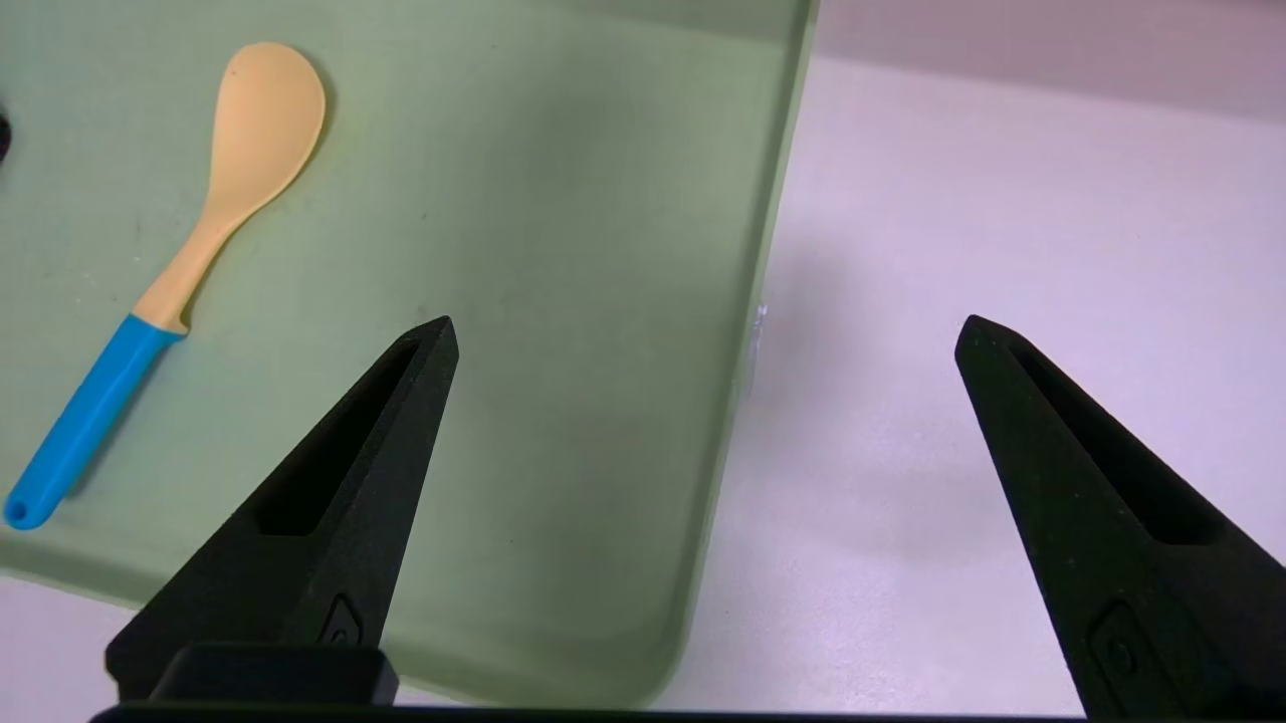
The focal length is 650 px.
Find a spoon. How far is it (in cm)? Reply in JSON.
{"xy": [269, 108], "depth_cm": 22.2}
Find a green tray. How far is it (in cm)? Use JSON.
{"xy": [533, 192], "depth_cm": 22.0}
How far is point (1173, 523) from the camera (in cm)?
7.4
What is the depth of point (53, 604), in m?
0.228
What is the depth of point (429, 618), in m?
0.214
